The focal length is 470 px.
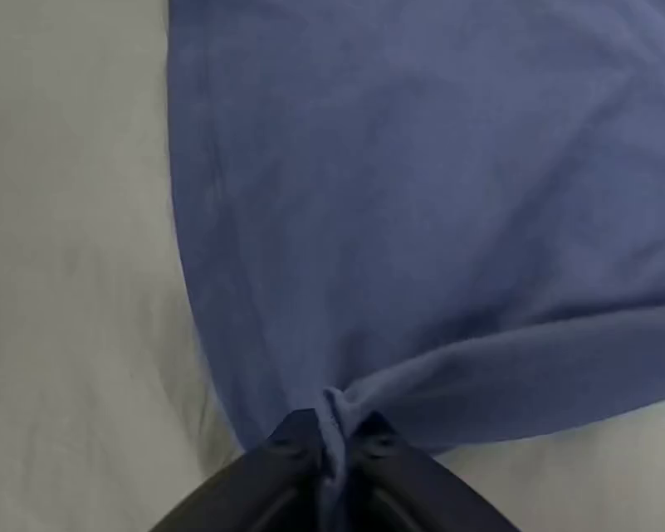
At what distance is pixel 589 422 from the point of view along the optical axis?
14.9 cm

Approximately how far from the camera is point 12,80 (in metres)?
0.19

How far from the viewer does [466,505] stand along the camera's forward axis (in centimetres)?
7.2

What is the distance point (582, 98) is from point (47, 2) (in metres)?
0.31

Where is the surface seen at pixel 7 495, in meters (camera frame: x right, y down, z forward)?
(-0.104, 0.078, 0.119)

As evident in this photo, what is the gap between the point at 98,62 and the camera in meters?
0.20

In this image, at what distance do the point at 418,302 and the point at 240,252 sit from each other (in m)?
0.06

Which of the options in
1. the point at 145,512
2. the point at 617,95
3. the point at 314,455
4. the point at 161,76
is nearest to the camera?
the point at 314,455

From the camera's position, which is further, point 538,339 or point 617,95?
point 617,95

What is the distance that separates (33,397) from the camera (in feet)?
0.44

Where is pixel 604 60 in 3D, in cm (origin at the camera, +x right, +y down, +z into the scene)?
(16.5, -12.0, 23.4)

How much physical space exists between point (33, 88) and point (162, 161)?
0.283 feet

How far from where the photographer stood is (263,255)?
16.2 cm

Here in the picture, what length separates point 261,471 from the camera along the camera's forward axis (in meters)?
0.09

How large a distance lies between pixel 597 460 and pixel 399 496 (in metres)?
0.12

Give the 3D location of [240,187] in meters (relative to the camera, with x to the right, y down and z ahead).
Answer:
(-0.035, -0.029, 0.174)

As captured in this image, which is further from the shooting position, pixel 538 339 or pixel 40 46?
pixel 40 46

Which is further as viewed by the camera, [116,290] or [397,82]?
[397,82]

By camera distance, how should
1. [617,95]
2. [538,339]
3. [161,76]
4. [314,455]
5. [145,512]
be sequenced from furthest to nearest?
1. [617,95]
2. [161,76]
3. [538,339]
4. [145,512]
5. [314,455]

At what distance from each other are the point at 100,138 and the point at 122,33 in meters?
0.07

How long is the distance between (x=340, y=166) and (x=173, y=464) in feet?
0.40

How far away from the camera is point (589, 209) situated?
0.18 meters

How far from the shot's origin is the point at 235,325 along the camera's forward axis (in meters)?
0.15
